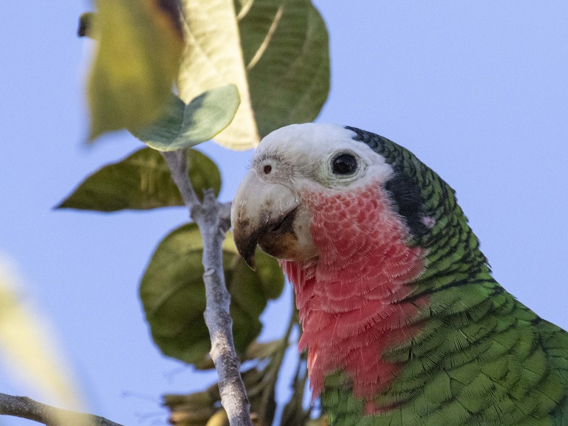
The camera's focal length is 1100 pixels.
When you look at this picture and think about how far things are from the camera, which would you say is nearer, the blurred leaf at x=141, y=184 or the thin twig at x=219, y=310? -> The thin twig.
